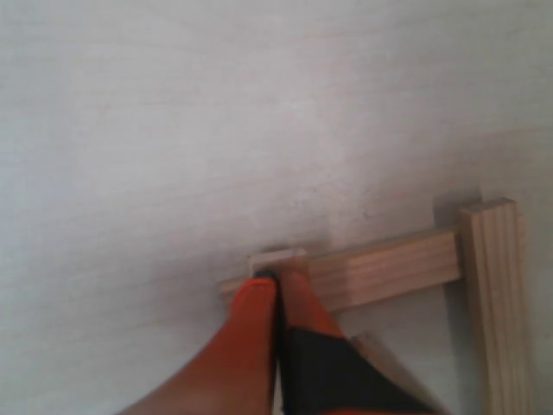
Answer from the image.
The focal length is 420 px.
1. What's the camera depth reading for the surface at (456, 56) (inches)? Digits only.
5.6
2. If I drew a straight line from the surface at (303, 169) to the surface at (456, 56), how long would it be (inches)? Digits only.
2.5
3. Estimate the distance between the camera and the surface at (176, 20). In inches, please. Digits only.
4.7
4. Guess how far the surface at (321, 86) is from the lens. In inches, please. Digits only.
5.2
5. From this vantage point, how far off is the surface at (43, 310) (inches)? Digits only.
4.8
